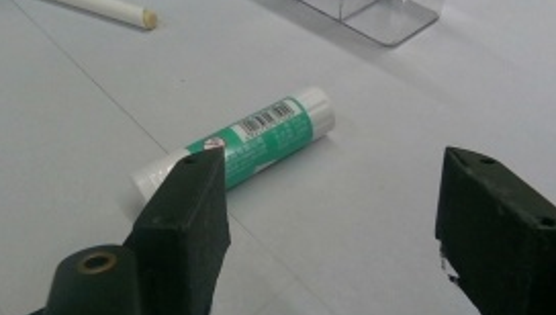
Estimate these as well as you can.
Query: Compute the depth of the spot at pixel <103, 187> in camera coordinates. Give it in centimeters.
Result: That's 21.0 cm.
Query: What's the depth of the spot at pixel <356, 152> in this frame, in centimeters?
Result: Approximately 21.9 cm.
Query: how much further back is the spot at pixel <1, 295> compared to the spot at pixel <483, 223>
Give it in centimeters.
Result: The spot at pixel <1, 295> is farther by 9.1 cm.
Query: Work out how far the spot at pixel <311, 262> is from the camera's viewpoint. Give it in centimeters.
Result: Maybe 18.0 cm.
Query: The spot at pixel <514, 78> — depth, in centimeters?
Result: 25.4 cm, roughly.
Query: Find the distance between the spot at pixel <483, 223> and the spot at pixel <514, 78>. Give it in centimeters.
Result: Approximately 20.5 cm.
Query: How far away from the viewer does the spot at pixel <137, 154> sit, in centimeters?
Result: About 22.3 cm.
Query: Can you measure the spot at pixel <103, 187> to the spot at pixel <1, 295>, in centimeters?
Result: Somewhere around 5.9 cm.
